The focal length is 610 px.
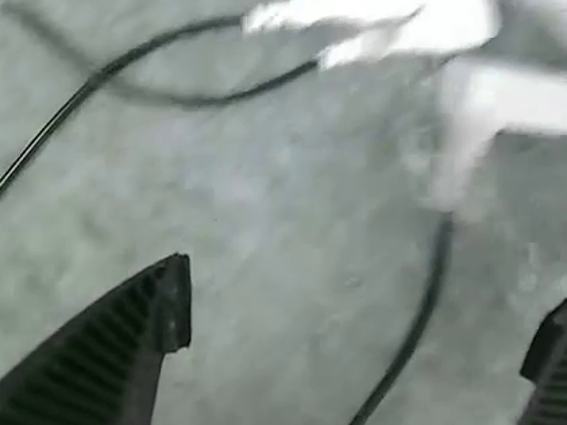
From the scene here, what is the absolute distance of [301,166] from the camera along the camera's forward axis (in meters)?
0.25

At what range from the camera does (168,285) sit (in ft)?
0.38

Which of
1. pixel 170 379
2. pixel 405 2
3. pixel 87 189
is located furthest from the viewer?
pixel 170 379

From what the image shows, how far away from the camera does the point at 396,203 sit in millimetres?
264

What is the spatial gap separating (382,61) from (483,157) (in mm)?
63

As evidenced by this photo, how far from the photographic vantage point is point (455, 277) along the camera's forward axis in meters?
0.28

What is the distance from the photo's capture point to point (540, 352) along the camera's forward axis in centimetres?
11.2

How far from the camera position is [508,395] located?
30.8 centimetres

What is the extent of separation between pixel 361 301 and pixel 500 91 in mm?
107

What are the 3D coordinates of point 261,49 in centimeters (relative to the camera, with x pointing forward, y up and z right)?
(23.2, 6.3, -0.9)

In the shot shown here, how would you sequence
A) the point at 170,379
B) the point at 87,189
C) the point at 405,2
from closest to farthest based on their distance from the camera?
the point at 405,2 → the point at 87,189 → the point at 170,379

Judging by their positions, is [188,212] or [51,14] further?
[188,212]

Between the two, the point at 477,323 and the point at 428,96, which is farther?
the point at 477,323

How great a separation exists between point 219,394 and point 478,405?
0.416 ft

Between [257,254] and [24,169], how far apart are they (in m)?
0.10

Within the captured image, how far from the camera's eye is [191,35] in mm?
225

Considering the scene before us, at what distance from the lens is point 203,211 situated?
248 millimetres

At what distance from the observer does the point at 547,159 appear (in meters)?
0.27

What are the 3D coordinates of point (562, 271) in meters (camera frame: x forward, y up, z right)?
(0.292, -0.027, 0.129)

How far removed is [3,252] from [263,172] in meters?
0.11

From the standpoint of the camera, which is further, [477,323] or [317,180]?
[477,323]

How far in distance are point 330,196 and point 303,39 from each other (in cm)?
6.6

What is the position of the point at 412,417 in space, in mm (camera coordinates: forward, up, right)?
(301, -97, 61)
